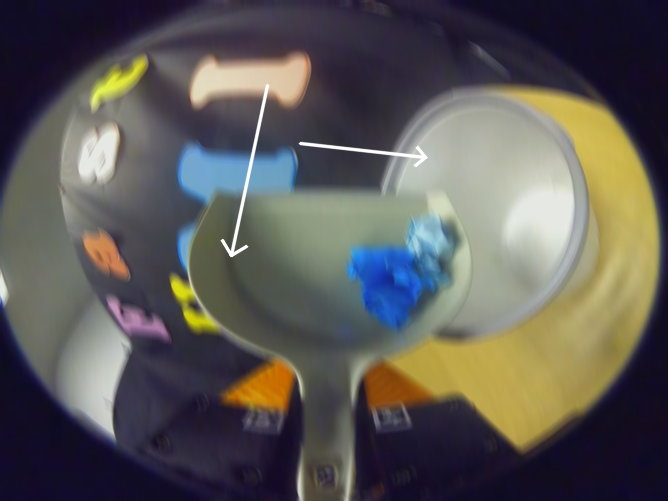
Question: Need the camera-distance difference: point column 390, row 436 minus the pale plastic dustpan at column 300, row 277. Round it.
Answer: -4 inches

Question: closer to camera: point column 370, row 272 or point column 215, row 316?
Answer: point column 215, row 316

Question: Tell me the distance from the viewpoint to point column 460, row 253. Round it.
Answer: 6 inches

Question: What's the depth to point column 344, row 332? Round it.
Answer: 6 inches

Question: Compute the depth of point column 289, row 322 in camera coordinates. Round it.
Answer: 6 inches

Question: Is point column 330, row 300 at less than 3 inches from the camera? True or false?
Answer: false

